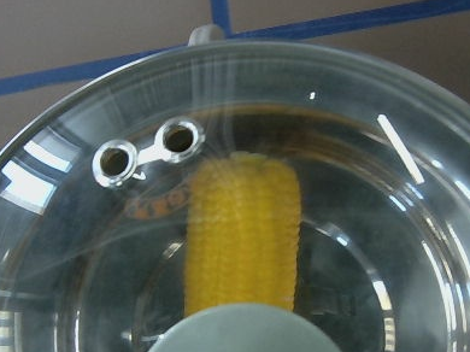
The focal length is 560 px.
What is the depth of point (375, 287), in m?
0.270
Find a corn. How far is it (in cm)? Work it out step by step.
Pixel: (246, 195)
Edges: (188, 232), (298, 239)
Size in pixels = √((298 − 188)² + (239 − 232)²) = 110 px
Physical size ≈ 4.7 cm
Distance from the camera = focal length × physical size ÷ size in pixels = 560 × 4.7 ÷ 110 = 23.9 cm
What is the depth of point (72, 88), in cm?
32.5
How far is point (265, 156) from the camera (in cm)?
22.9
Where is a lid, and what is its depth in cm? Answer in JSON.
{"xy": [270, 180], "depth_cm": 22.7}
